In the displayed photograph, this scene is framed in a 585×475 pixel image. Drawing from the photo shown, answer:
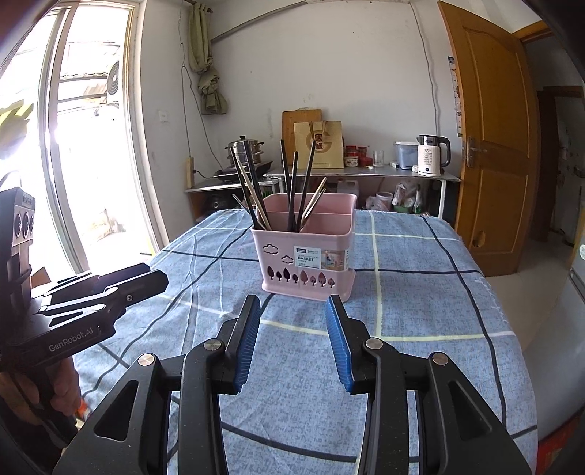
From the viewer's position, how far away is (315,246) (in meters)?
0.298

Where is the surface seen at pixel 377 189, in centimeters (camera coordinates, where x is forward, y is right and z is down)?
(157.5, 65.1, -42.5)

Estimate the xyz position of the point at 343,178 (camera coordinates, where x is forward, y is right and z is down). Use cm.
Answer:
(154.9, 38.1, -48.4)

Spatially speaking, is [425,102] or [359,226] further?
[425,102]

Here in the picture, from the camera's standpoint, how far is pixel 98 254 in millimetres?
2358

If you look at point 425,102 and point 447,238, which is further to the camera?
point 425,102

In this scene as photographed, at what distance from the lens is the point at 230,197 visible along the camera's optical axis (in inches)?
62.61

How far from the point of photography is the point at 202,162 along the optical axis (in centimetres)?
162.1

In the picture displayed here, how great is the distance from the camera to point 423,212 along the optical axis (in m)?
1.422

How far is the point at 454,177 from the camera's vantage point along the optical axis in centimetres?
102.2

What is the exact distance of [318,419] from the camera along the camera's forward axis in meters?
0.169

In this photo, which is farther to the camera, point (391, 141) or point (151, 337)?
point (391, 141)

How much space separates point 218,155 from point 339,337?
6.526ft

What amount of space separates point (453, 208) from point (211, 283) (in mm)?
1400

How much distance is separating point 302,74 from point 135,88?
47.90 inches

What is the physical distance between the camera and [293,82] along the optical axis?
140.0 centimetres

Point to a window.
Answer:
[73, 146]

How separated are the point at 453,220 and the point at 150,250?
2.160 m
